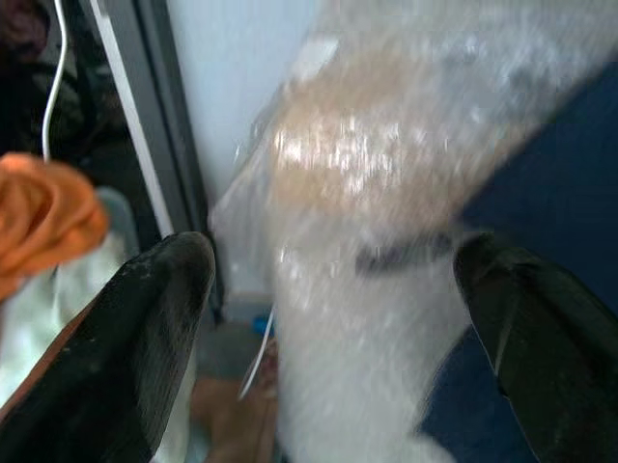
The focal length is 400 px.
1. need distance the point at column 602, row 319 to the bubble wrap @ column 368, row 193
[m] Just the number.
0.111
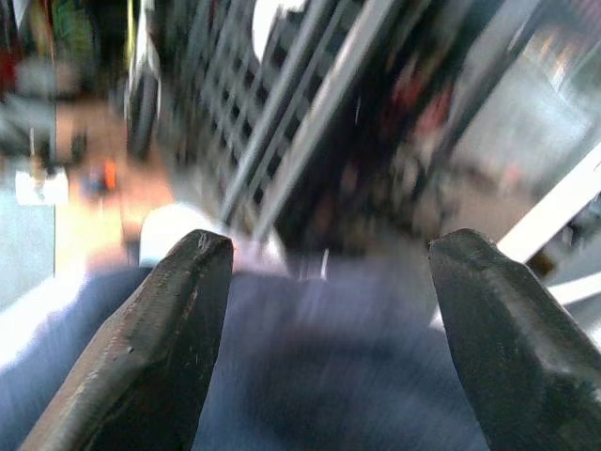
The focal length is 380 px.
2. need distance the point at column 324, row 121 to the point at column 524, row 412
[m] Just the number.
0.973
